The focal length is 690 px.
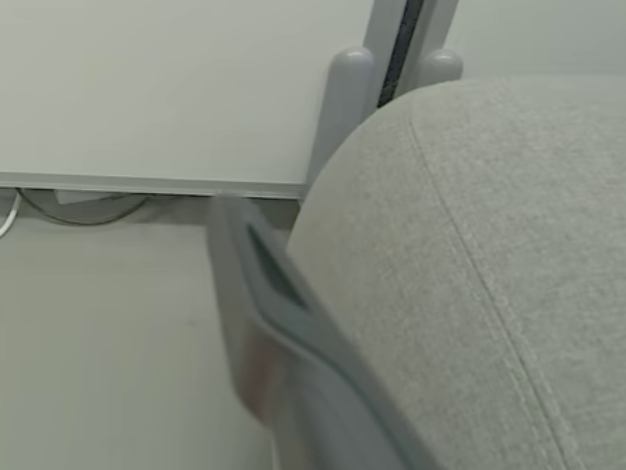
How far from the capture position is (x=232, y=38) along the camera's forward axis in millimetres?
639

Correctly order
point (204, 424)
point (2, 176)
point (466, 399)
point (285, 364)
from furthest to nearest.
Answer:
point (2, 176)
point (204, 424)
point (466, 399)
point (285, 364)

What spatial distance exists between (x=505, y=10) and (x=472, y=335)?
1.562ft

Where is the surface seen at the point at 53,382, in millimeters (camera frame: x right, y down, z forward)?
(-228, 137, 593)

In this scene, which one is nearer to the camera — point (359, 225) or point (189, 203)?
point (359, 225)

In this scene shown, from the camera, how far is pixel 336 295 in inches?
14.39

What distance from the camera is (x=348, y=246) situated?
1.208 feet

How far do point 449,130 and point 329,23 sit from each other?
1.019 feet

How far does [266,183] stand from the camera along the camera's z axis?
756 millimetres

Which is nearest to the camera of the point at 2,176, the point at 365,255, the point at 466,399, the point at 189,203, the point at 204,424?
the point at 466,399

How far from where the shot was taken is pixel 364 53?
2.209 feet

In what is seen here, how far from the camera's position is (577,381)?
0.831 feet

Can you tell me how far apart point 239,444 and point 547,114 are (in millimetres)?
363

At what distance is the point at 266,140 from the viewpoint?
0.72 metres

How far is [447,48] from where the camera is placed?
27.36 inches

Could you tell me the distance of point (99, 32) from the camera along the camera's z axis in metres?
0.60

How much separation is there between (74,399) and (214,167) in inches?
11.07

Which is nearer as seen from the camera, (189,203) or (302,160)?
(302,160)

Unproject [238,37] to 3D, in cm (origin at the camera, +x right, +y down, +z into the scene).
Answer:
(-6.6, -18.4, 63.8)

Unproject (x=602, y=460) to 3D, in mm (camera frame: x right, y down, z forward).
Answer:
(78, 63, 233)

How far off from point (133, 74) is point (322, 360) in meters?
0.61

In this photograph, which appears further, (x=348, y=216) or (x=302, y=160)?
(x=302, y=160)

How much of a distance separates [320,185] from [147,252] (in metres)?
0.34
